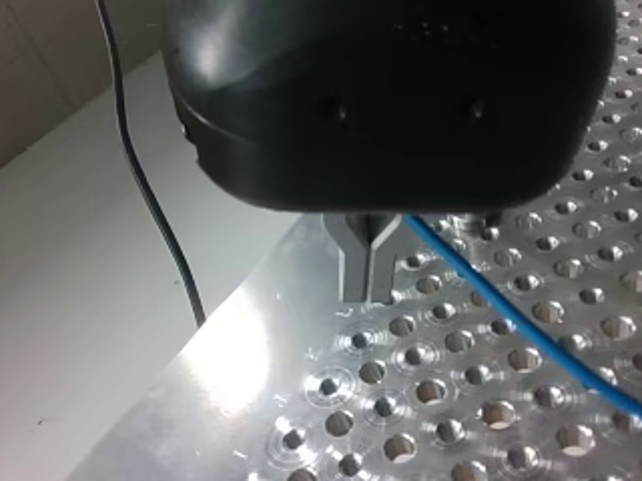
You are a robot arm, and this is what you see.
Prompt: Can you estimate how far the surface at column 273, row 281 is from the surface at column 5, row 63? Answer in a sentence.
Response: The actual distance between the surface at column 5, row 63 and the surface at column 273, row 281 is close to 227.9cm.

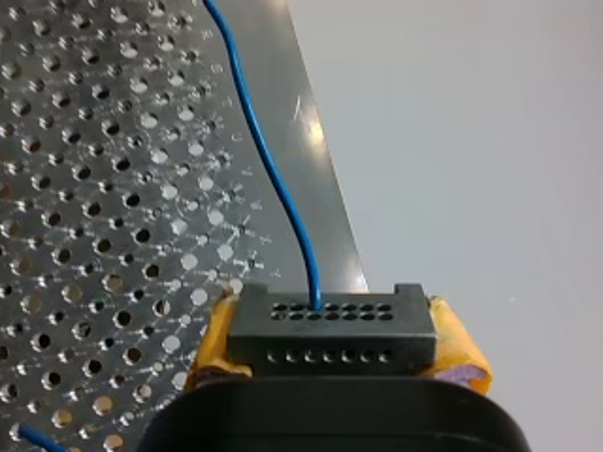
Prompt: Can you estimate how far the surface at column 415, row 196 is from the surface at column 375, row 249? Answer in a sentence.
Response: The actual distance between the surface at column 375, row 249 and the surface at column 415, row 196 is close to 4.2cm.

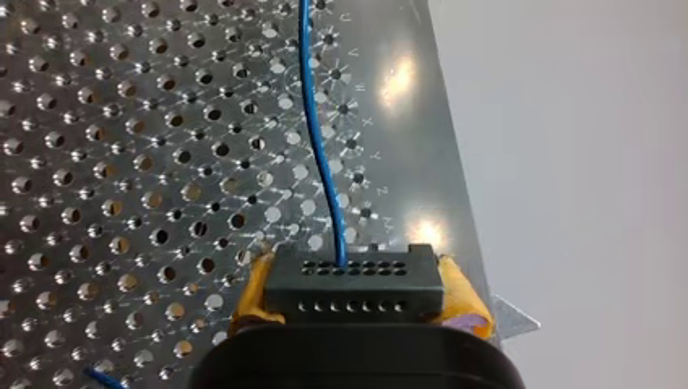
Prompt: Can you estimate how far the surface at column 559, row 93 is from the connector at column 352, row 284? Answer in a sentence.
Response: The actual distance between the connector at column 352, row 284 and the surface at column 559, row 93 is close to 25.3cm.

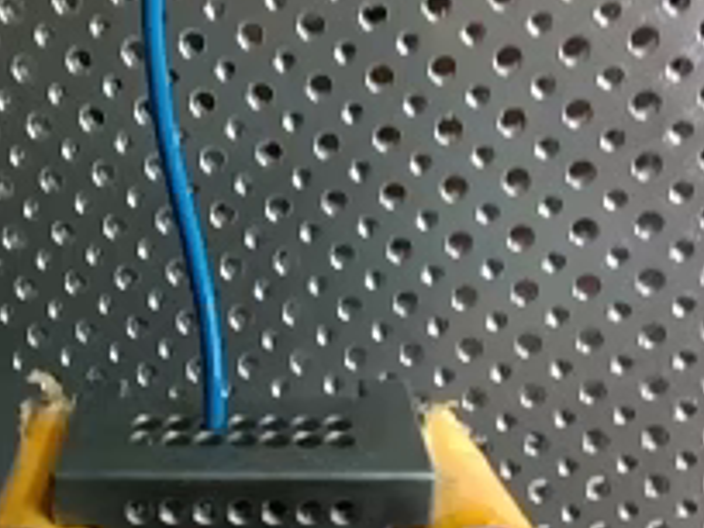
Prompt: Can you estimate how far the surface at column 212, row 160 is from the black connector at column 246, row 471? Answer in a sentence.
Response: The actual distance between the black connector at column 246, row 471 and the surface at column 212, row 160 is close to 26.3cm.

